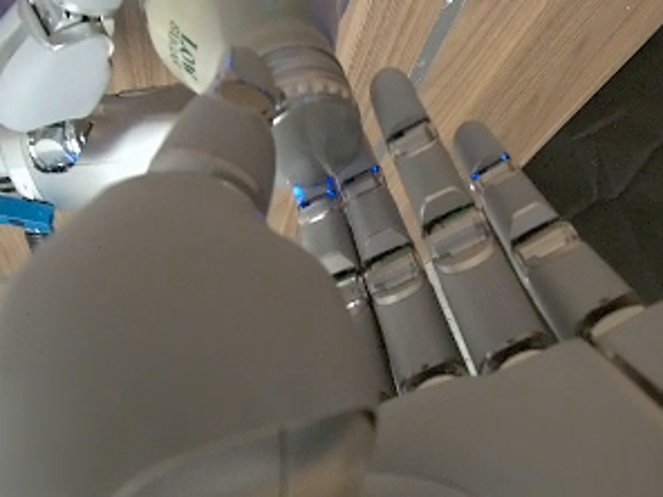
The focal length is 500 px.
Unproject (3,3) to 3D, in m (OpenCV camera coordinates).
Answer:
(-0.192, -0.133, 0.317)

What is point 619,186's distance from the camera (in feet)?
1.873

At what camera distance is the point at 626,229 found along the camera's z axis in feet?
1.871

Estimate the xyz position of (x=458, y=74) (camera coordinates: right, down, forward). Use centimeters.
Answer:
(12.5, -15.4, 47.6)

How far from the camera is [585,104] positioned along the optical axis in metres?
0.595

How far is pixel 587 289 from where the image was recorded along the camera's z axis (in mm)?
93

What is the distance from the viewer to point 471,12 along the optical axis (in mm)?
408

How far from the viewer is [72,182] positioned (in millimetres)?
237

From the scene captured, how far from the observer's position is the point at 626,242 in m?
0.573

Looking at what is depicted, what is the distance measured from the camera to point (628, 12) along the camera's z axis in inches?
17.76

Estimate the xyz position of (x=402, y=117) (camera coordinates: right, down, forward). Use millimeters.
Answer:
(20, -33, 134)

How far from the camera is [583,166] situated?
618mm
